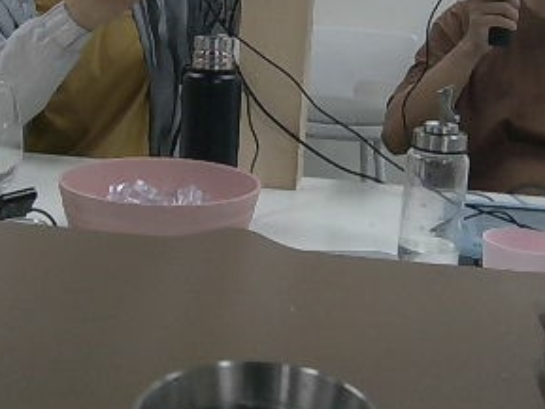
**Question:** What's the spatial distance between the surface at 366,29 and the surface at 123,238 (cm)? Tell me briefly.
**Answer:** About 196.0 cm apart.

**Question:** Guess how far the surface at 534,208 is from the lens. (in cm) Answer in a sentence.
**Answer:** It's roughly 109.4 cm from the lens.

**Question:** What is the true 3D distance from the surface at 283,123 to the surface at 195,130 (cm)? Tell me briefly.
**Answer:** Approximately 24.7 cm.

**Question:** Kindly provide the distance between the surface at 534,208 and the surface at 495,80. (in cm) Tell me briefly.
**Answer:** About 52.1 cm, straight-line.

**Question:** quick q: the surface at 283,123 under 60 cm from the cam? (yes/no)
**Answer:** No.

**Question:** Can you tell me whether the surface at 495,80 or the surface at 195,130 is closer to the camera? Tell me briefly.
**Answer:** Should be the surface at 195,130.

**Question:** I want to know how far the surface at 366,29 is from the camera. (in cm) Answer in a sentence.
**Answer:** It's roughly 249.2 cm from the lens.

